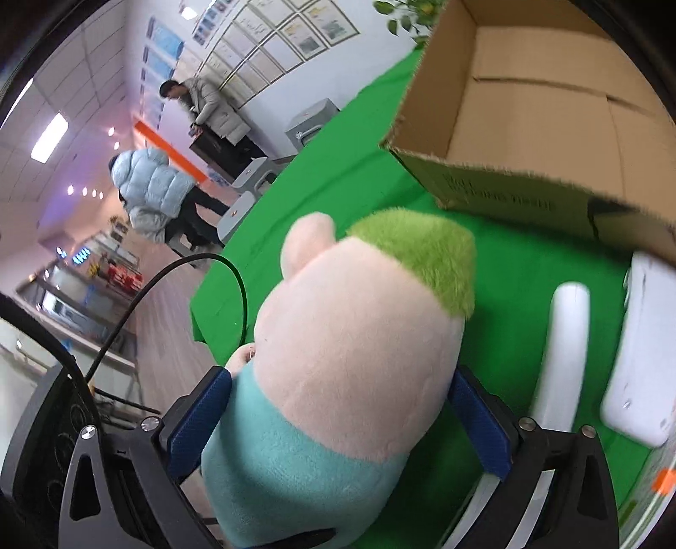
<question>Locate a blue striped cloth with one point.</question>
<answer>There isn't a blue striped cloth in this view.</answer>
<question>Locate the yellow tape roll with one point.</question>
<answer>This photo doesn't show any yellow tape roll.</answer>
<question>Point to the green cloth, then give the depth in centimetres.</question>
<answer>[528, 270], 15.8 cm</answer>
